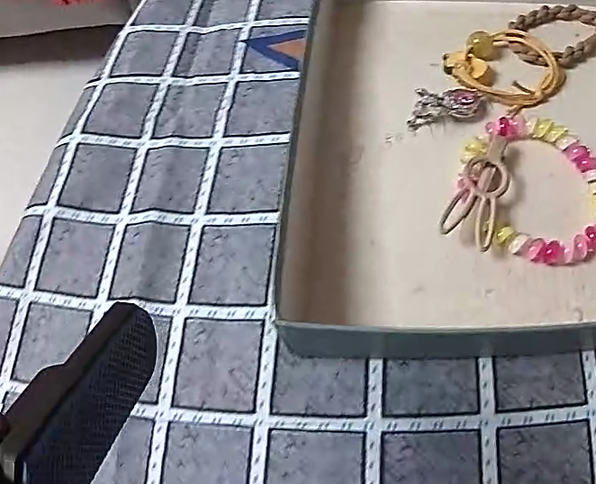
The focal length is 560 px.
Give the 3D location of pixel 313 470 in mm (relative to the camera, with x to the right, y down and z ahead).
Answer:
(3, 80, 184)

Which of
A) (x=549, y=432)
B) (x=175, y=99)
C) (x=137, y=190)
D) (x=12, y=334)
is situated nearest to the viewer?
(x=549, y=432)

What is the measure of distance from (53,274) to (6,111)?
3.588ft

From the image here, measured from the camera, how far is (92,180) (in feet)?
0.86

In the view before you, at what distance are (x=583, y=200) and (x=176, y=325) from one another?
17.7 centimetres

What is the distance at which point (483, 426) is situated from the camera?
0.18m

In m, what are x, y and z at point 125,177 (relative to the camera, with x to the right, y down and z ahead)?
(-0.085, -0.029, 0.264)

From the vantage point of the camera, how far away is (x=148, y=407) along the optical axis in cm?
20.6

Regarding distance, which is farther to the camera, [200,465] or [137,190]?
[137,190]

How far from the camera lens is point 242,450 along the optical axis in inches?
7.55

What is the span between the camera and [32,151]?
106.1 centimetres

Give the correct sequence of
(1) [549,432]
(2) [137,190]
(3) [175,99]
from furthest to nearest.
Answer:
(3) [175,99], (2) [137,190], (1) [549,432]

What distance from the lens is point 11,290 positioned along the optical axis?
238 mm

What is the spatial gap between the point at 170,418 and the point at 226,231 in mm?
84

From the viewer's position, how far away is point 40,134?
42.48 inches

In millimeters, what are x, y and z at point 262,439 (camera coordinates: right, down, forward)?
(-14, 72, 192)

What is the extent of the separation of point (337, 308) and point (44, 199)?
15.6 cm

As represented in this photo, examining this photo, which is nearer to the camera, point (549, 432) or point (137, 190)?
point (549, 432)

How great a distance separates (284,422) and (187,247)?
0.09 metres

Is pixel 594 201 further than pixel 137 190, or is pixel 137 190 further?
pixel 137 190

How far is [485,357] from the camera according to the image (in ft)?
0.63

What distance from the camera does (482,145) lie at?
227mm

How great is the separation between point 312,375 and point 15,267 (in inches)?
5.90
